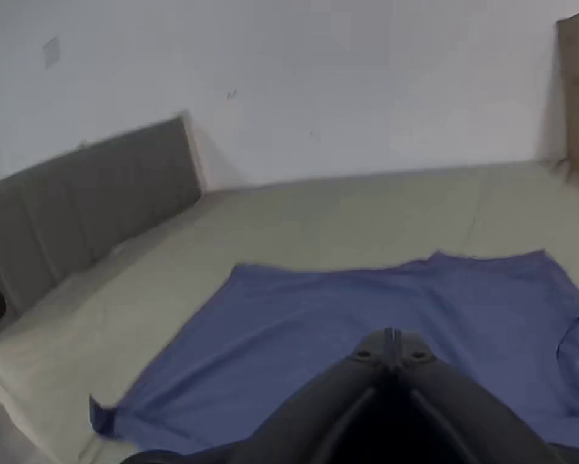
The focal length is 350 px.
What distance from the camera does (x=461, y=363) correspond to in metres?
0.378

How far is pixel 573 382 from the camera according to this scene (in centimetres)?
28.2

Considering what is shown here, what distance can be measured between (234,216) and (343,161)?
462 mm

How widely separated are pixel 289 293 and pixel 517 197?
615 millimetres

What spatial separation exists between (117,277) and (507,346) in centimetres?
94.0

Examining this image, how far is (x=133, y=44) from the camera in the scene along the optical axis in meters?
1.470

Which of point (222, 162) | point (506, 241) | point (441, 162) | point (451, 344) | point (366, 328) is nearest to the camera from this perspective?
point (451, 344)

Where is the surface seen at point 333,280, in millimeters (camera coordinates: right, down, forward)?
(80, 92, 646)

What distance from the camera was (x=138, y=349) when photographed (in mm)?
600

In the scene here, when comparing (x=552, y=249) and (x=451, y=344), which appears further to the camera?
(x=552, y=249)

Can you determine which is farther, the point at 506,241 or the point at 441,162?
the point at 441,162

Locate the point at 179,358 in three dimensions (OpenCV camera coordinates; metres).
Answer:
(-0.189, 0.207, 0.549)

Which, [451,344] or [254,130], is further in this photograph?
[254,130]

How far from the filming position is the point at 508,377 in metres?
0.334

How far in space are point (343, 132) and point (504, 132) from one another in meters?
0.587

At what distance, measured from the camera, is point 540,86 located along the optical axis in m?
0.865

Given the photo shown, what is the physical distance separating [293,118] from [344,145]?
0.228m

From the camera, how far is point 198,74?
139.2 cm

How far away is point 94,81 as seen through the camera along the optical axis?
1.679m

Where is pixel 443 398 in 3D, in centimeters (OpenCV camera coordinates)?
(3.3, 4.0, 7.0)

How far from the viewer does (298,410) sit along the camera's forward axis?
2.97 inches

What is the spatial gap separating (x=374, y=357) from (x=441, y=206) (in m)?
0.821

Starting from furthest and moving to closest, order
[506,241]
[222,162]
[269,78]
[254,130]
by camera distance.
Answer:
[222,162], [254,130], [269,78], [506,241]
